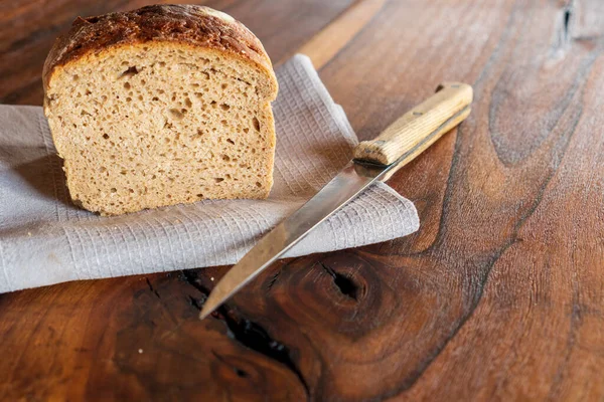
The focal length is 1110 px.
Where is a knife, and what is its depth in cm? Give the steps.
Location: (352, 181)
Endpoints: (199, 316), (469, 86)
Size in pixels = sqrt((469 - 199)^2 + (316 - 86)^2) = 355 px
True size ≈ 19.1 cm
Distance from the camera = focal length * true size / size in pixels = 1110 * 19.1 / 355 = 59.7 cm
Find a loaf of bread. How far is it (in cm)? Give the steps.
Location: (160, 108)
Endpoints: (45, 102), (271, 116)
Size in pixels = sqrt((271 - 45)^2 + (116 - 102)^2) = 226 px
True size ≈ 11.6 cm
Distance from the camera = focal length * true size / size in pixels = 1110 * 11.6 / 226 = 57.0 cm
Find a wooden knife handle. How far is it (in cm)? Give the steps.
Location: (419, 127)
Endpoints: (361, 161), (472, 90)
Size in pixels = sqrt((472 - 361)^2 + (161 - 90)^2) = 132 px
True size ≈ 7.5 cm
Distance from the camera = focal length * true size / size in pixels = 1110 * 7.5 / 132 = 63.1 cm
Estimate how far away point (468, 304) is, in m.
0.518
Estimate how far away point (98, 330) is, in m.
0.501
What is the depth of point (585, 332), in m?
0.503
